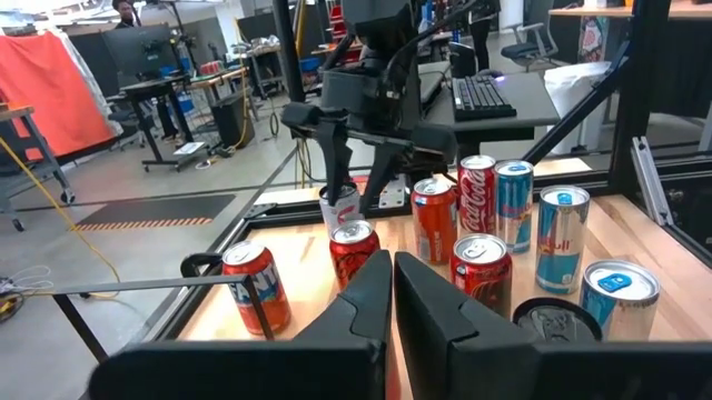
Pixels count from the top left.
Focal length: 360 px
Suppose an object were set at the exact midpoint of the Coca-Cola can located at <475, 173> and the red can located at <354, 243>. Would it show up right of the Coca-Cola can located at <475, 173> in the image?

no

If something is placed just right of the red can located at <354, 243> in the picture, is it on the side of the red can located at <354, 243> that faces the Coca-Cola can located at <475, 173>?

yes

